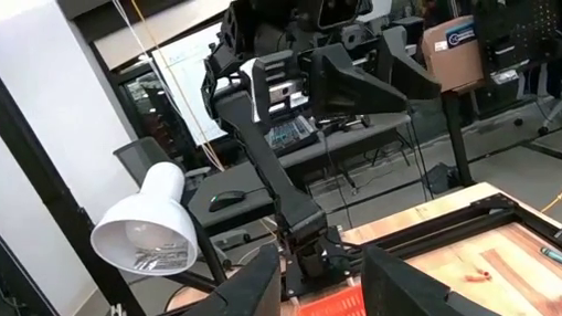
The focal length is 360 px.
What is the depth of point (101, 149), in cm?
307.7
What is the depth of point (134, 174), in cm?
277.9
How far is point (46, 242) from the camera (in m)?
2.57
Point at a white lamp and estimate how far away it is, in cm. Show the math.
Location: (142, 239)
Opposite edges: (126, 198), (192, 264)
Size in pixels = √((192 - 126)² + (264 - 198)²) = 93 px
Real size ≈ 12.5 cm
Distance = focal length × real size / size in pixels = 360 × 12.5 / 93 = 48.4 cm
